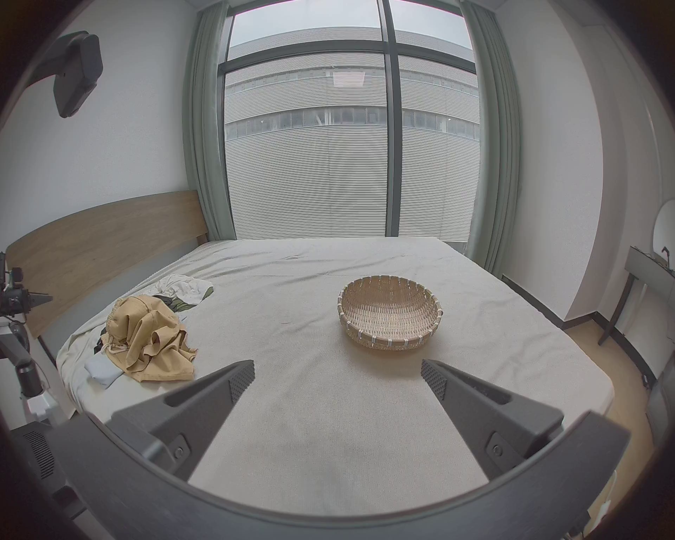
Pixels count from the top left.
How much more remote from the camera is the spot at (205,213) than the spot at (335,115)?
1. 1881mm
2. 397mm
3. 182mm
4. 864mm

3.

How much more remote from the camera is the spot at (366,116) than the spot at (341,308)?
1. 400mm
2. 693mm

2.

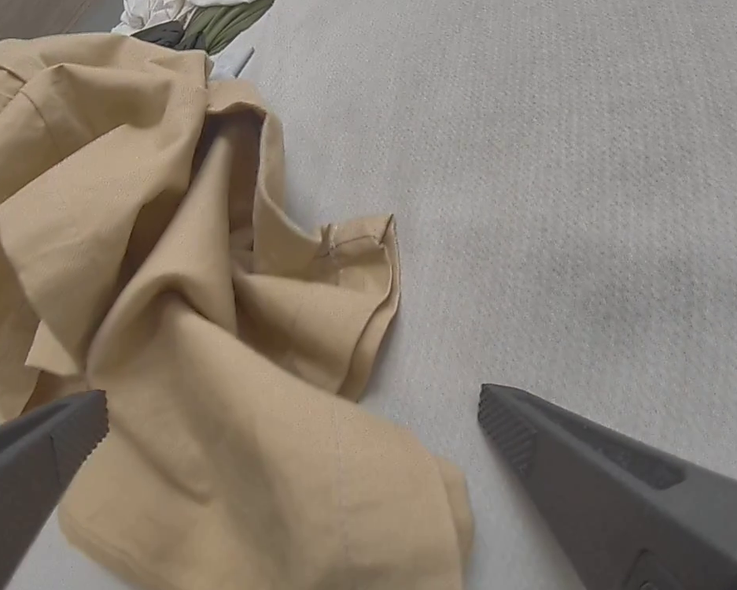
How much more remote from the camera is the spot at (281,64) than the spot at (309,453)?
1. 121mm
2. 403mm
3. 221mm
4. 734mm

1.

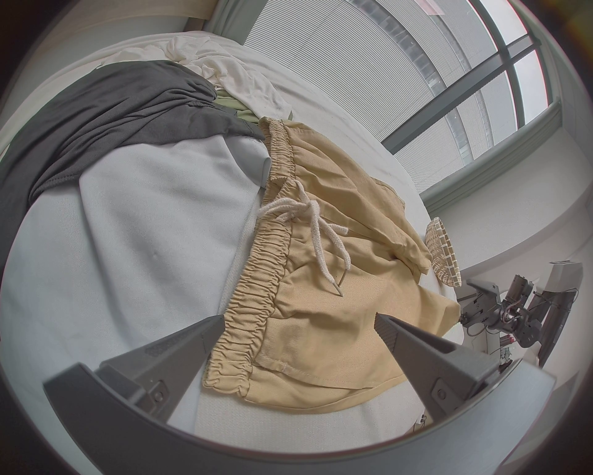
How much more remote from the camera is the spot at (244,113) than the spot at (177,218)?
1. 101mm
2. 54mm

1.

